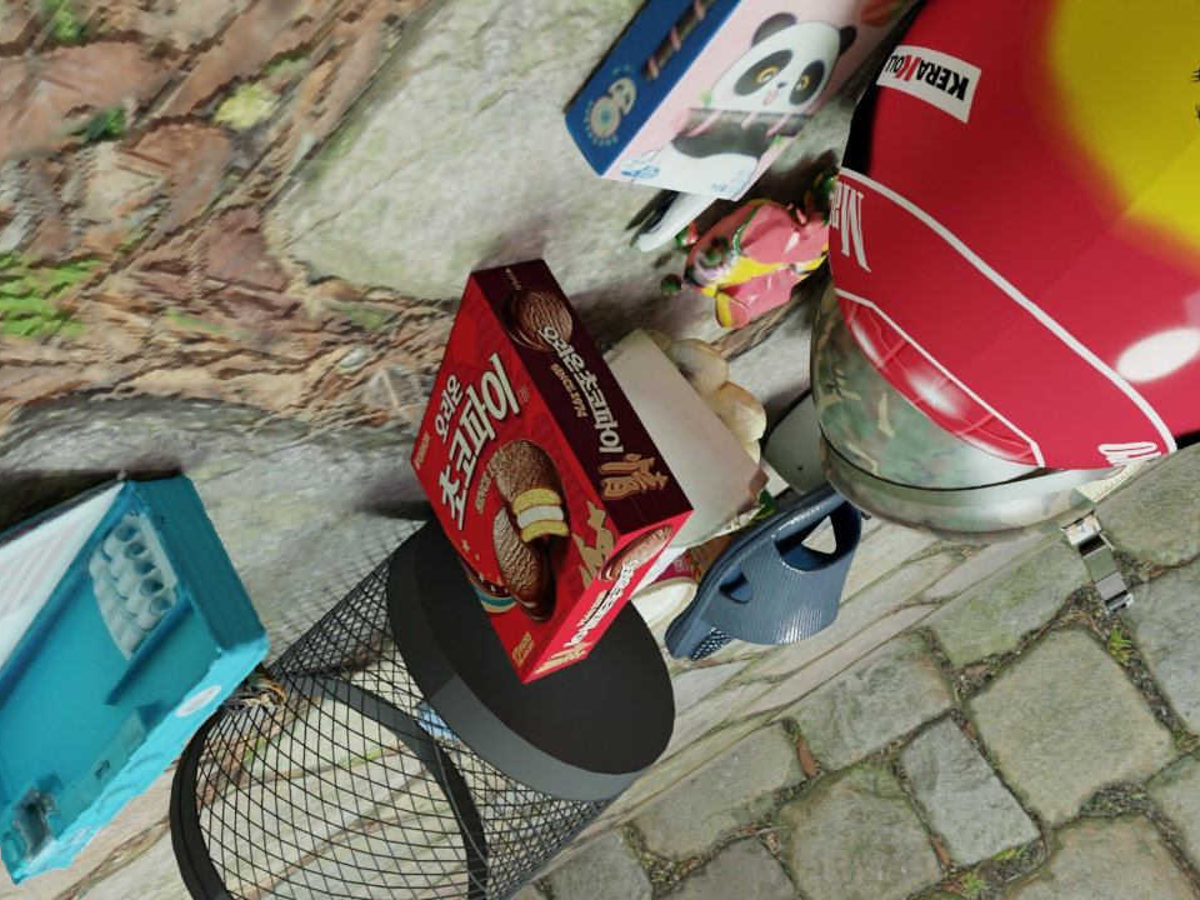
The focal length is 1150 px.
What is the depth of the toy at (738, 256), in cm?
55.4
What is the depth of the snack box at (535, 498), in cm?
52.7
